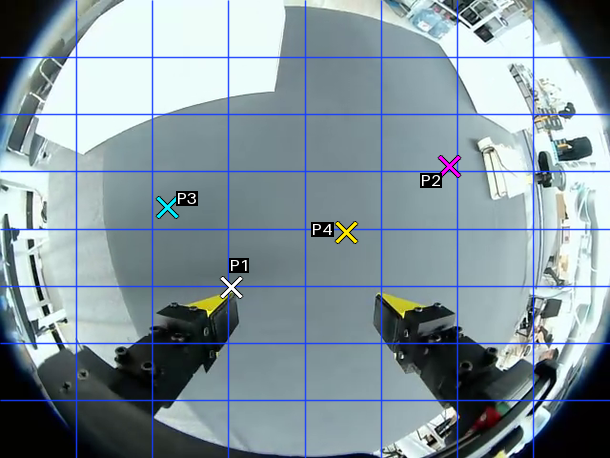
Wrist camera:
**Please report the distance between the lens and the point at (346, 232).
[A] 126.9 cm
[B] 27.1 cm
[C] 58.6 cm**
B

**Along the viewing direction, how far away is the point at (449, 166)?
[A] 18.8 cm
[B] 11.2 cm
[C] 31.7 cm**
C

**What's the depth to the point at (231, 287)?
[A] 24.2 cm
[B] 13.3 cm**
A

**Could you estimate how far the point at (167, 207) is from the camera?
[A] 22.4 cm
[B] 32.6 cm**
A

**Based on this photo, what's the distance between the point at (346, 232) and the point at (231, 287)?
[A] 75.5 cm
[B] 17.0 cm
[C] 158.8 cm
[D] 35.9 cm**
B

